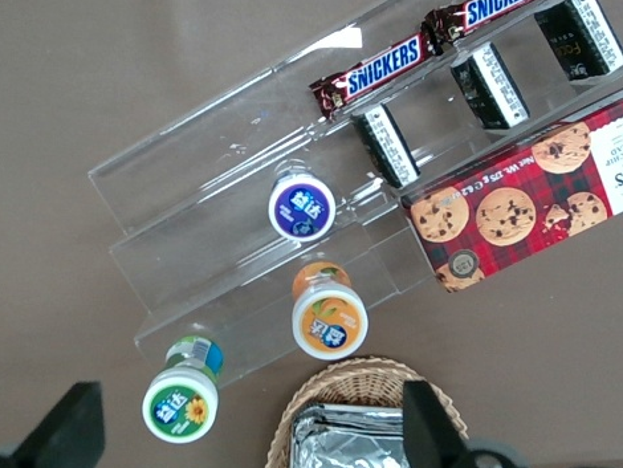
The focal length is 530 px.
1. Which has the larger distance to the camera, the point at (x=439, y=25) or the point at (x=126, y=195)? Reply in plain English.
The point at (x=126, y=195), by depth.
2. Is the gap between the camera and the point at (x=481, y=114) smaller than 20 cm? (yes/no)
No
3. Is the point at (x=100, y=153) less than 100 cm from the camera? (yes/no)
Yes
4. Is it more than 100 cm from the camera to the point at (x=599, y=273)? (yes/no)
No
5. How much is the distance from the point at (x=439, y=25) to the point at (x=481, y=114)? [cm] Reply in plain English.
Approximately 8.5 cm.
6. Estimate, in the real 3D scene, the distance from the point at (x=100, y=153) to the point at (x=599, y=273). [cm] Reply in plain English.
I'd say 57.4 cm.
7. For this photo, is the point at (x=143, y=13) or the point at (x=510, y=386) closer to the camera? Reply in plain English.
The point at (x=143, y=13) is nearer the lens.
